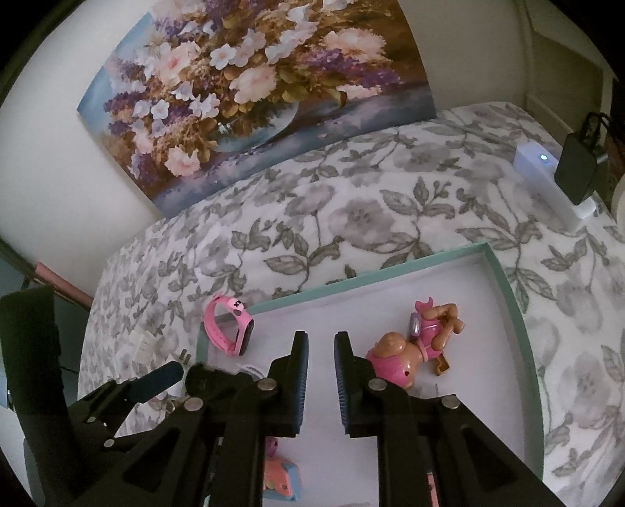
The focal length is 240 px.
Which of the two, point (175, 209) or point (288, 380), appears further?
point (175, 209)

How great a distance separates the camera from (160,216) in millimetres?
559

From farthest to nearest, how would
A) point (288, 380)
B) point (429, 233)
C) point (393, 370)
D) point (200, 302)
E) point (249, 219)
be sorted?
point (249, 219), point (200, 302), point (429, 233), point (393, 370), point (288, 380)

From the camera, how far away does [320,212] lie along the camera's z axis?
27.8 cm

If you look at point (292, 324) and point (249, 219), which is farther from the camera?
point (249, 219)

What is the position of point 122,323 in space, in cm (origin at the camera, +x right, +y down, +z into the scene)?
(-42.8, 10.7, 39.3)

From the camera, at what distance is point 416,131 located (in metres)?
0.28

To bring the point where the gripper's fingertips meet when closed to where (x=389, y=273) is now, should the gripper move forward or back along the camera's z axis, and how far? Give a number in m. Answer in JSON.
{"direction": "forward", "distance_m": 0.055}

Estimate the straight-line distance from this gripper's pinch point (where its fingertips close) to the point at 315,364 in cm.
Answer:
8.0

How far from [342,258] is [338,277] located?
0.066ft

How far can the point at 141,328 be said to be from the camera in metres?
0.34

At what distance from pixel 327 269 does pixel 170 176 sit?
0.39 meters

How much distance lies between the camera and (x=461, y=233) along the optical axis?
19.5cm

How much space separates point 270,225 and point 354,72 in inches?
9.88

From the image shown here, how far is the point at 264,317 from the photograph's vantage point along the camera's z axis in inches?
9.09

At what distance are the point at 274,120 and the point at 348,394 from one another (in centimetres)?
37.2

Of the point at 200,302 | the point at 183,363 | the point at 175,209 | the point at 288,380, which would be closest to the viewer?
the point at 288,380

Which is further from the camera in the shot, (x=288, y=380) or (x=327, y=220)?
(x=327, y=220)

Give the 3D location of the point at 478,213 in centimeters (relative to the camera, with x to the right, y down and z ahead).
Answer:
(16.1, -6.2, 19.5)

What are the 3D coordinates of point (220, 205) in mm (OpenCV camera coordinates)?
(-170, -122, 388)

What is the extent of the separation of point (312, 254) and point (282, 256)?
0.128 ft

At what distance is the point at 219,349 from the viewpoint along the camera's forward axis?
245 mm

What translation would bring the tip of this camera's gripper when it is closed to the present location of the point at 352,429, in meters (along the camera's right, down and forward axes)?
(0.010, 0.012, -0.066)

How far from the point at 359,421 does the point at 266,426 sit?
2.9 centimetres

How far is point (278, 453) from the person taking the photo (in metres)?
0.17

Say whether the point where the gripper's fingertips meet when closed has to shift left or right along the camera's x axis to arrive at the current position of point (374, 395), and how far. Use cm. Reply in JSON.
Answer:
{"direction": "right", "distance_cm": 1.8}

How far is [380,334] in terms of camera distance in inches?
7.34
